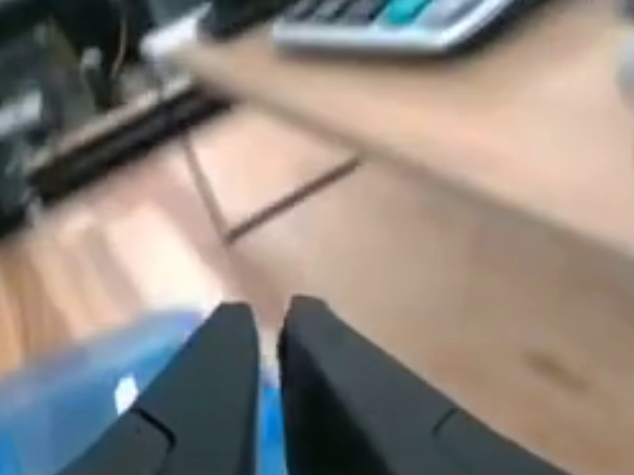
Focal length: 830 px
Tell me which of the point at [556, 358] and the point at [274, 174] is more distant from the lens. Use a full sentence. From the camera's viewpoint, the farther of the point at [556, 358] and the point at [274, 174] is the point at [274, 174].
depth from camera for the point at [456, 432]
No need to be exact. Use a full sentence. The point at [456, 432] lies at roughly 7 cm from the camera.
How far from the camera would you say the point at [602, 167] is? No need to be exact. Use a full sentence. From the lens, the point at [602, 167] is about 22 cm away.
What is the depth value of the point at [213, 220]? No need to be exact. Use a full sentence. Seen from the camera, the point at [213, 220] lies at a depth of 61 cm.
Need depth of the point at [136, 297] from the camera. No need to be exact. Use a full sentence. The distance from the camera to the point at [136, 297] is 55 cm.
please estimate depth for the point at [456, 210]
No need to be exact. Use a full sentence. Along the camera's viewing axis, the point at [456, 210] is 49 cm out.
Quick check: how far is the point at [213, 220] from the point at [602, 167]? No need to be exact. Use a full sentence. Measured in 3D, the distance from the point at [213, 220] to the point at [602, 167] is 41 cm.
